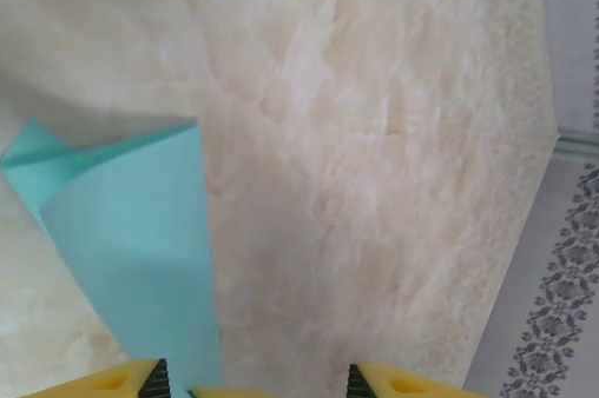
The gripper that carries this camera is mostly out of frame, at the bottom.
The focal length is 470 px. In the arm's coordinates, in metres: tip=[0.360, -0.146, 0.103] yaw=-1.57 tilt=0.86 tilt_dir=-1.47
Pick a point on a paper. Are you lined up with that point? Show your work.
Paper: pixel (119, 207)
Where the gripper would land if it went straight down: (44, 248)
Error right in the image ≈ 0.028 m
Error up in the image ≈ 0.006 m
Image right, in the arm's axes = (cos(yaw), sin(yaw)) = (cos(-1.57), sin(-1.57)) = (0.001, -1.000)
Image up, in the arm's axes = (-sin(yaw), cos(yaw)) = (1.000, 0.001)
Move = error right · image right + error up · image up = 0.028 · (0.001, -1.000) + 0.006 · (1.000, 0.001) = (0.006, -0.028) m
New position = tip + move = (0.360, -0.146) + (0.006, -0.028) = (0.366, -0.174) m
Length of the move = √(0.006² + (-0.028)²) = 0.029 m
Lined up (within 0.02 m)? 0.029 ≥ 0.02, so no
